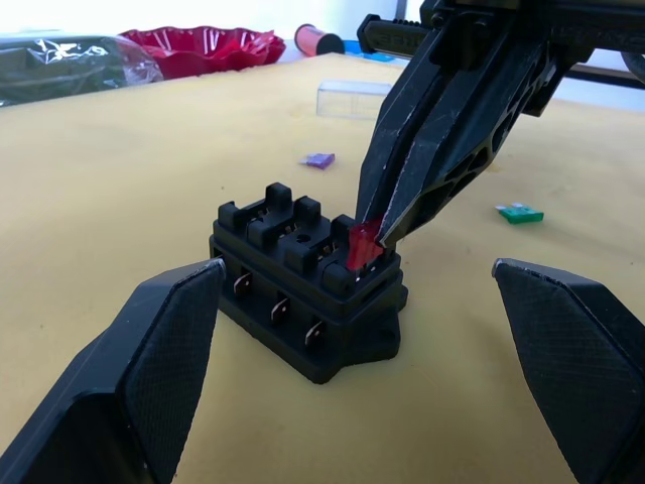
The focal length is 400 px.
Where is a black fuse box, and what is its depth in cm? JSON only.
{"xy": [326, 317], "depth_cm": 12.0}
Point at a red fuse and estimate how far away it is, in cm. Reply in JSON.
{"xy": [364, 249], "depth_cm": 11.6}
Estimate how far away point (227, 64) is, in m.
0.519
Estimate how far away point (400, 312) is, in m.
0.147
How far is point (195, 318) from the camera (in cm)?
8.3
